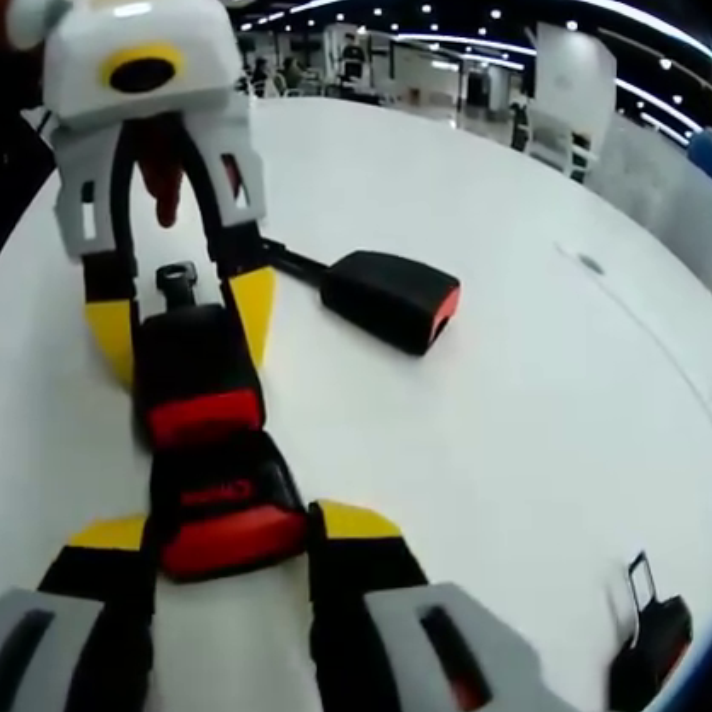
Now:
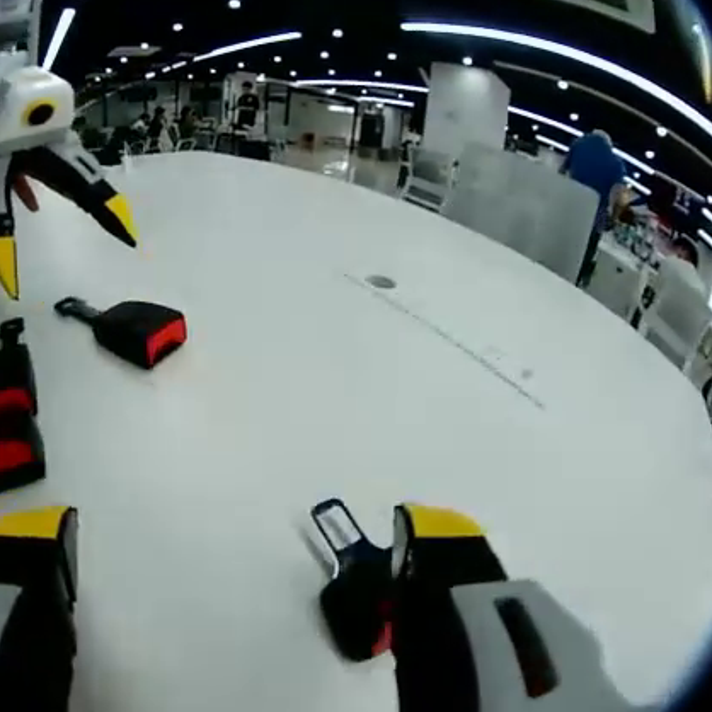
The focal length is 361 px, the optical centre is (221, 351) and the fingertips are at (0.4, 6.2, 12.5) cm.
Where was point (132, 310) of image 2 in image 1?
[383, 268]
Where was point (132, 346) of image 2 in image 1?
[403, 320]
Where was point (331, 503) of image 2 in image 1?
[640, 557]
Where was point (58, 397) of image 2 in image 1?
[284, 383]
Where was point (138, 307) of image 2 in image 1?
[389, 263]
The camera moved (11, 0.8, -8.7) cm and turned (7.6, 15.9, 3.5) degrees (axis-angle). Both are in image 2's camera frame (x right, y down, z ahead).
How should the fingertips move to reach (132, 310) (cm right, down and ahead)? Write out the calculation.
Same point in image 1: (383, 268)
Lens distortion: too large to triangulate
Depth by eye ≈ 29.5 cm
Right of the camera ≈ -7.5 cm
Down from the camera ≈ -3.4 cm
From the fingertips = (right, down, depth) − fingertips = (-7.5, -3.4, 29.5) − (0.4, 6.2, 12.5) = (-7.9, -9.6, 17.0) cm
Between the fingers? no
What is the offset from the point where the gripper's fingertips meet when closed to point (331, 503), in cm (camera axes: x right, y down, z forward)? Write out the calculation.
Same point in image 1: (640, 557)
Lens distortion: too large to triangulate
Depth by eye ≈ 17.2 cm
Right of the camera ≈ 5.8 cm
Down from the camera ≈ 8.0 cm
From the fingertips = (right, down, depth) − fingertips = (5.8, 8.0, 17.2) − (0.4, 6.2, 12.5) = (5.4, 1.8, 4.7) cm
Between the fingers? no
